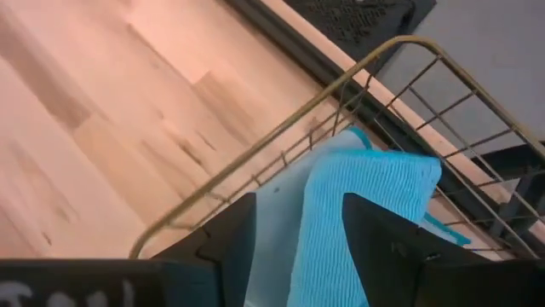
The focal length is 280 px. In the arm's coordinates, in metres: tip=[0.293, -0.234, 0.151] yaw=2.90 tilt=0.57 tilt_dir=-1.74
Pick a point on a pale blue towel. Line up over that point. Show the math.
Pale blue towel: pixel (271, 223)
Where the gripper would land: (294, 207)
Gap right in the picture ≈ -0.016 m
Gap up in the picture ≈ -0.011 m
Picture right, in the arm's axes = (cos(yaw), sin(yaw)) = (cos(2.90), sin(2.90)) = (-0.971, 0.239)
Picture up, in the arm's axes = (-sin(yaw), cos(yaw)) = (-0.239, -0.971)
Move = gap right × picture right + gap up × picture up = -0.016 × (-0.971, 0.239) + (-0.011) × (-0.239, -0.971) = (0.018, 0.007) m
Target = tip + move = (0.293, -0.234) + (0.018, 0.007) = (0.311, -0.227) m
Distance to move = √(0.018² + 0.007²) = 0.019 m
Lined up before the move (within 0.02 m)? 0.019 < 0.02, so yes
